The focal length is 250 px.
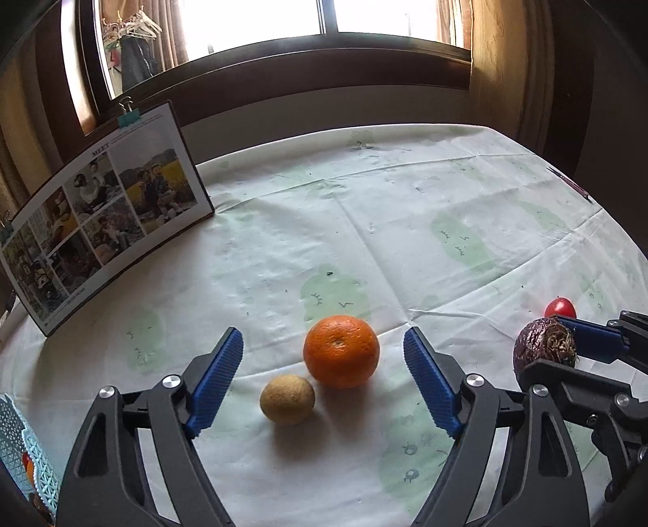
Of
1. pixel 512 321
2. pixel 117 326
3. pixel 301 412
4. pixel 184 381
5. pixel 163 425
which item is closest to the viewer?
pixel 163 425

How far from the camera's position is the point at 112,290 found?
0.192 m

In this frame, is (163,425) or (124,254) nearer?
(163,425)

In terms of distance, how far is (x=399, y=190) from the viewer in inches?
9.62

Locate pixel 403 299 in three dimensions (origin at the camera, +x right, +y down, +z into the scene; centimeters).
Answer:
(5.4, 2.2, 15.7)

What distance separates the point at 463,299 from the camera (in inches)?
5.93

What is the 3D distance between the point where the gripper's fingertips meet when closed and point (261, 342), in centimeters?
4.3

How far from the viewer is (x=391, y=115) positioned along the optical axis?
596mm

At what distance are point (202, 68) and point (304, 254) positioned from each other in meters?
0.654

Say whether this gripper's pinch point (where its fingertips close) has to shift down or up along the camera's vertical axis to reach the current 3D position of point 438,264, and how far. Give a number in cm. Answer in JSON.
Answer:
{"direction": "up", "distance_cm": 3.6}

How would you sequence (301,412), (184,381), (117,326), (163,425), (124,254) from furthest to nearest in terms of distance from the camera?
(124,254), (117,326), (301,412), (184,381), (163,425)

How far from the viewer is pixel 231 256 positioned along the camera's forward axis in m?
0.203

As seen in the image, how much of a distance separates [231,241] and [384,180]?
0.175 metres

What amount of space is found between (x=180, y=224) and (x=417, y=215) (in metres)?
0.242

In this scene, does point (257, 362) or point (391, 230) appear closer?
point (257, 362)

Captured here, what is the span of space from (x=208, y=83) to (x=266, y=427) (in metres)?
0.642

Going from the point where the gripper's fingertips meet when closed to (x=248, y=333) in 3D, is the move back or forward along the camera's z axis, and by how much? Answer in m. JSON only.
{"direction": "forward", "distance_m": 0.022}

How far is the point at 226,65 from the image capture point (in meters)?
0.466

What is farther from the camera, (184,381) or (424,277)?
(424,277)

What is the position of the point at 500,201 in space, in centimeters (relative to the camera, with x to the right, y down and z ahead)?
(20.4, -7.3, 22.4)

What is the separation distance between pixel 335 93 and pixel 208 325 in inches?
24.18

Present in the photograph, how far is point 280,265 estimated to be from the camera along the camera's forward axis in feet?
0.623

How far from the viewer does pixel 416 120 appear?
2.033ft

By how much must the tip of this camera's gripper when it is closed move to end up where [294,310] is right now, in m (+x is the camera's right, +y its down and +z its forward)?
(-0.017, -0.005, 0.031)

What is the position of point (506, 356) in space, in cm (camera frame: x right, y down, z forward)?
(11.6, 5.7, 11.7)

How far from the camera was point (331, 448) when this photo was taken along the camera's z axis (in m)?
0.101

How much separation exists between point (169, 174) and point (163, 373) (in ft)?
0.630
